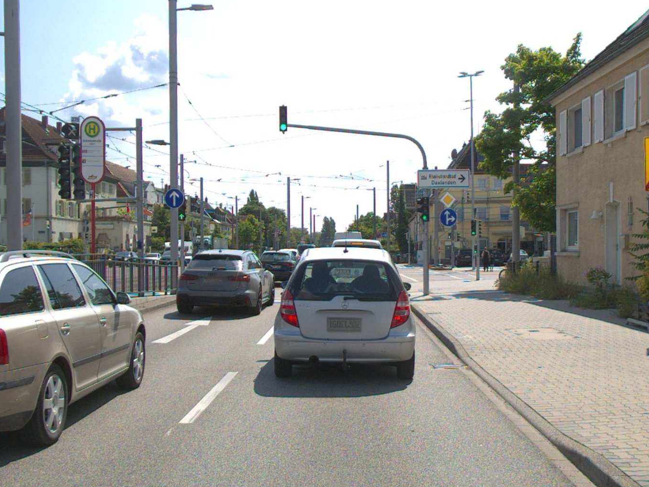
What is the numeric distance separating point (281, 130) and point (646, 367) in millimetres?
18084

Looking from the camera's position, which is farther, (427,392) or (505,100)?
(505,100)

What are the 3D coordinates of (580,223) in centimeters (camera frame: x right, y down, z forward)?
(765, -58, 2275)

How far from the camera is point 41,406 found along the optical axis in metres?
5.88

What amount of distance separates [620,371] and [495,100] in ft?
69.7

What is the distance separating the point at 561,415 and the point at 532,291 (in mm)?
15709

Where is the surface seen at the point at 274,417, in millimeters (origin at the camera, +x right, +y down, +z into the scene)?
(-462, 1550, 7202)

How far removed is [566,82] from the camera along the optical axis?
24765 mm

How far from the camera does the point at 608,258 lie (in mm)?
20735

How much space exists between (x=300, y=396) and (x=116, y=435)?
94.0 inches

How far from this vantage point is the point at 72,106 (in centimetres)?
2446

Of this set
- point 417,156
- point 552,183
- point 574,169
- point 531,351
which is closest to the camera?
point 531,351

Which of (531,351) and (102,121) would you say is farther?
(102,121)

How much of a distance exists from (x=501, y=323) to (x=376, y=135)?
1277 centimetres

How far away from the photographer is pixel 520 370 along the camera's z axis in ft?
32.5

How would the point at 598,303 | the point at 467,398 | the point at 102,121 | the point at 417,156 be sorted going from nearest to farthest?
1. the point at 467,398
2. the point at 102,121
3. the point at 598,303
4. the point at 417,156

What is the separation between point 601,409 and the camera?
7280 millimetres

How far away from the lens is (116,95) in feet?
80.2

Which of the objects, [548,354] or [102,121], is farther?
[102,121]

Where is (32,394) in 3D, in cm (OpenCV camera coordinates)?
(-213, 105, 568)

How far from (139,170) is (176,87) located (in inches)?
185

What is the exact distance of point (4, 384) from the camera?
16.9ft

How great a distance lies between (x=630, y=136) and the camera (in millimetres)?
19144
